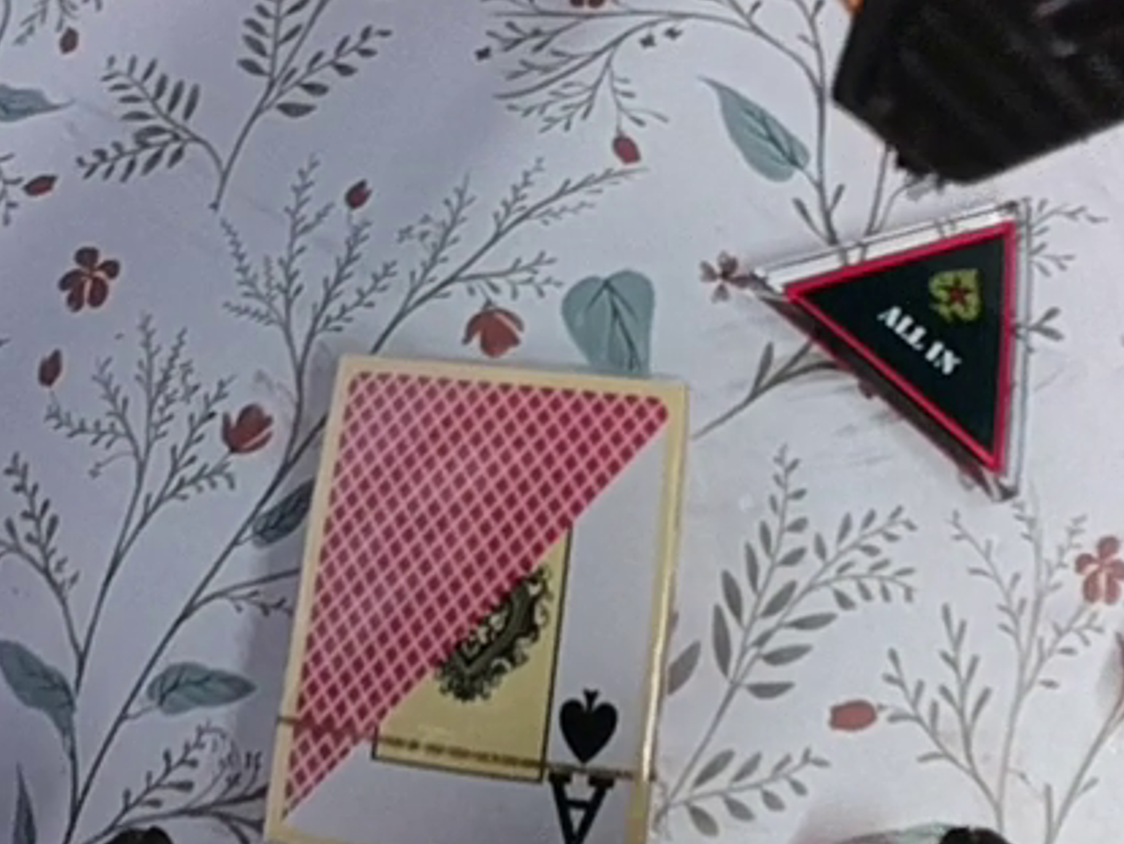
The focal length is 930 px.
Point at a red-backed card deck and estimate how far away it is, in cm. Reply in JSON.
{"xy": [465, 731], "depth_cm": 14.7}
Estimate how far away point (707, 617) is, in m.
0.17
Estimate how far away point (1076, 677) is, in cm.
16.2
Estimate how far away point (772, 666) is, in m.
0.17
